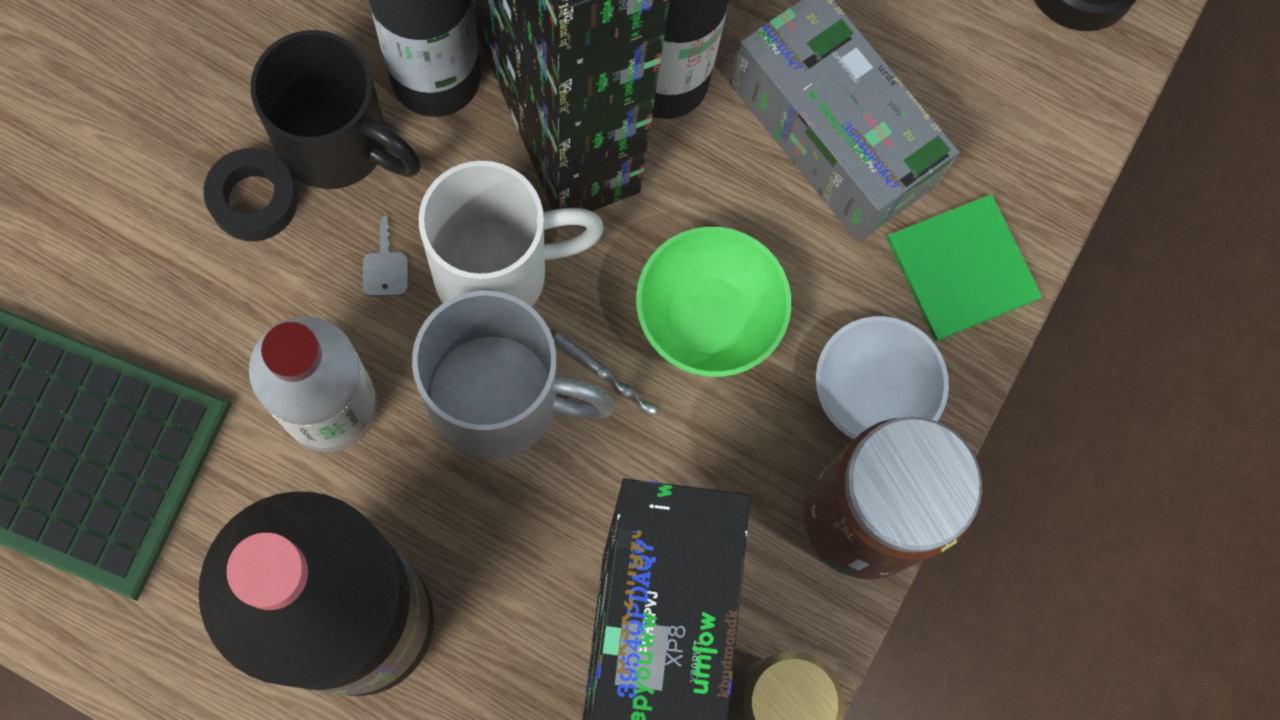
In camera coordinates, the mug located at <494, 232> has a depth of 0.978 m.
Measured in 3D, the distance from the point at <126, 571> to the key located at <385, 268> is 0.241 m.
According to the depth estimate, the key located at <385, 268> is 0.970 m from the camera.
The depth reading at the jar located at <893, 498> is 0.812 m.
